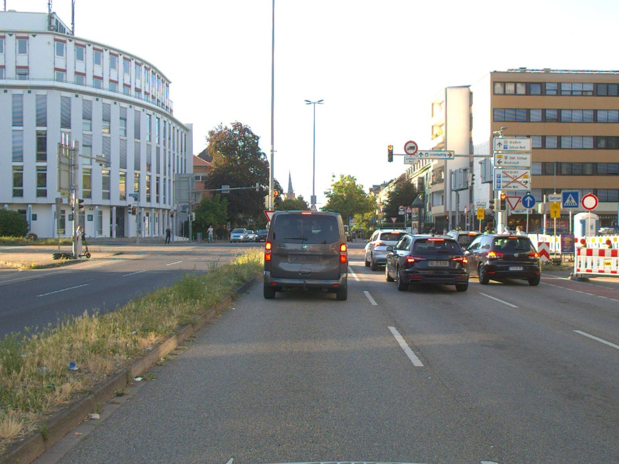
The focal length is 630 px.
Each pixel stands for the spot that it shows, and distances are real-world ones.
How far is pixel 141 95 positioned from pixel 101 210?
52.2 feet

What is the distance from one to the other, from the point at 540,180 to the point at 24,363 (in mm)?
70270

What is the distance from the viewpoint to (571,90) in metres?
70.0

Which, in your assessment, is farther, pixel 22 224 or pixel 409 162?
pixel 22 224

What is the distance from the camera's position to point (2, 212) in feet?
214

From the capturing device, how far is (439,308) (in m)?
12.6

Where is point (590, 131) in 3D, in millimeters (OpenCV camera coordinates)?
(31410, -10750, 69885)

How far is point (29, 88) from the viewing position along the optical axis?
6719 centimetres

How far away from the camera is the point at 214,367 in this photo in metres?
7.09

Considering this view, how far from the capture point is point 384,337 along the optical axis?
9.08 meters

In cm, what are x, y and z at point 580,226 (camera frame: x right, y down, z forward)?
(1666, -31, 3854)

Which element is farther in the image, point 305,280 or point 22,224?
point 22,224

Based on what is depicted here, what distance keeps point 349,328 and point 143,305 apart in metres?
3.48

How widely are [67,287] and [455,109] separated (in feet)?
219

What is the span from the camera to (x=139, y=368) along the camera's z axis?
6.51m

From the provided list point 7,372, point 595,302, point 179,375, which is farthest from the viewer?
point 595,302

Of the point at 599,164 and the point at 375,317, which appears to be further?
the point at 599,164

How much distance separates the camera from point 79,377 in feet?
19.2

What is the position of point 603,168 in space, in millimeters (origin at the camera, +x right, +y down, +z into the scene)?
(32980, -6822, 70041)

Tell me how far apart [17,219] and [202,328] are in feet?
204

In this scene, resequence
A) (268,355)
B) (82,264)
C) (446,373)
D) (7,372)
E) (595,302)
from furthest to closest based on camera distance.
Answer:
(82,264) > (595,302) > (268,355) > (446,373) > (7,372)

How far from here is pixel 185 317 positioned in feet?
31.3

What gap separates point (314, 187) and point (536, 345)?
2299 inches
